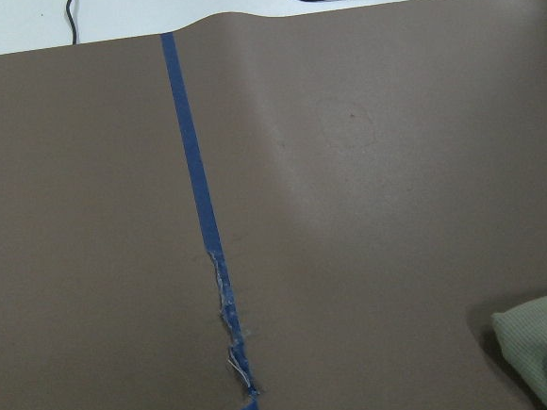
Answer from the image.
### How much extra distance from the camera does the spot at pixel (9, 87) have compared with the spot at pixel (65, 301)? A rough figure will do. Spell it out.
Seventy-three millimetres.

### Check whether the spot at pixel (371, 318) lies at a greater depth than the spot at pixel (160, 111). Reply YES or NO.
NO.

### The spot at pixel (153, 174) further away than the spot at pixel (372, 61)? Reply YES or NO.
NO.

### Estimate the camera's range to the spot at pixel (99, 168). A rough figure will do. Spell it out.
Two hundred ninety-three millimetres.

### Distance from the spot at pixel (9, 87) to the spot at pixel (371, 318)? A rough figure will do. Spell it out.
Three hundred one millimetres.

